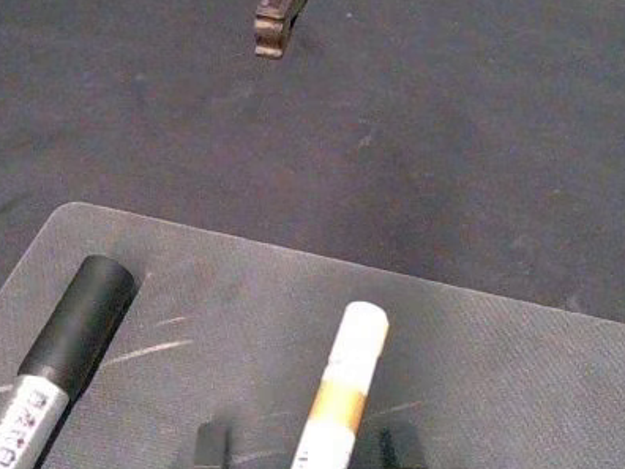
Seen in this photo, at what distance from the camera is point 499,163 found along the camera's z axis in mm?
262

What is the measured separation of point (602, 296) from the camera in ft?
0.729

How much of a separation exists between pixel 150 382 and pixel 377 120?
150 millimetres

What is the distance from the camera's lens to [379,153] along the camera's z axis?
264 mm

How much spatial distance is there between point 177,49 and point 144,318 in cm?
15.3

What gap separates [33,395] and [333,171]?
14.1 centimetres

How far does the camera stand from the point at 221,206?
0.800 ft

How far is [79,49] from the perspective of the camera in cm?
30.5

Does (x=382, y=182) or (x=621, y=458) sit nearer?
(x=621, y=458)

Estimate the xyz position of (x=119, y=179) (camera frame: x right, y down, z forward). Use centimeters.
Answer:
(-7.9, -2.3, 25.2)

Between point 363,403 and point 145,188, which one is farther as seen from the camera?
point 145,188

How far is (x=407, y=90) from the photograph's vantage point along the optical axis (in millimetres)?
290

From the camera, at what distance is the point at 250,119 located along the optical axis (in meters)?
0.276

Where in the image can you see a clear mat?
(567,408)

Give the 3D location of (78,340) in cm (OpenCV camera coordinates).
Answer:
(-7.3, 3.3, 19.0)

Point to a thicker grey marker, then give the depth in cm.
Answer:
(30, 423), 17.2 cm

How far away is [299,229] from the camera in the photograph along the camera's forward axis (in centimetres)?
23.8

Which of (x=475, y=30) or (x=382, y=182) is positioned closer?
(x=382, y=182)

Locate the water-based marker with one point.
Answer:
(335,392)

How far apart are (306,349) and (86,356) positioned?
2.79 inches
